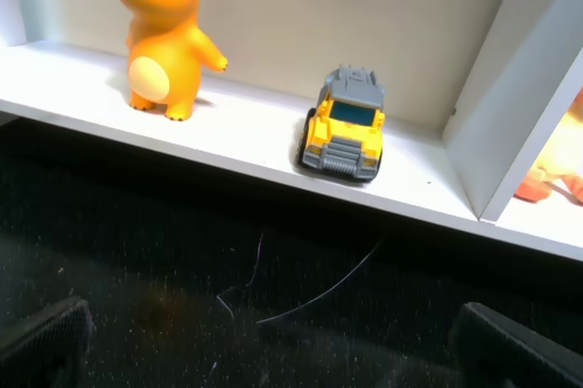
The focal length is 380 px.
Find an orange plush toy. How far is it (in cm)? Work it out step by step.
Position in the image: (170, 47)
Edges: (128, 62), (222, 55)
Apparent size = sqrt((222 - 128)**2 + (62 - 55)**2) = 94 px
Actual size ~ 8.0 cm
Depth = focal length * actual size / apparent size = 380 * 8.0 / 94 = 32.3 cm
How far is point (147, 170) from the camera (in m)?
0.45
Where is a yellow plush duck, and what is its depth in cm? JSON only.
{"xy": [556, 164], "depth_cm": 31.7}
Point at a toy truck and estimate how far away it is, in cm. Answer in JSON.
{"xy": [342, 138], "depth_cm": 26.9}
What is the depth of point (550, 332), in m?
0.32
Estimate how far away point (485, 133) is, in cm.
31.5
